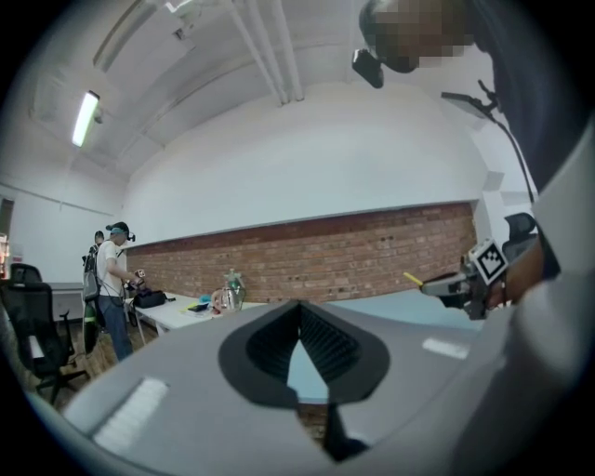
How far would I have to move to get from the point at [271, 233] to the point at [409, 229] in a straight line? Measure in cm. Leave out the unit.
112.8
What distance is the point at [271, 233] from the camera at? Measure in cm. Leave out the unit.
115.7
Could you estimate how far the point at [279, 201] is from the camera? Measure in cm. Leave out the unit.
103.5
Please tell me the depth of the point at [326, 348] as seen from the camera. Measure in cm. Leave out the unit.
7.3
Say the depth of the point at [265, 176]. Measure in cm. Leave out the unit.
108.4
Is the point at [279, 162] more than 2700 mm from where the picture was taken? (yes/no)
no
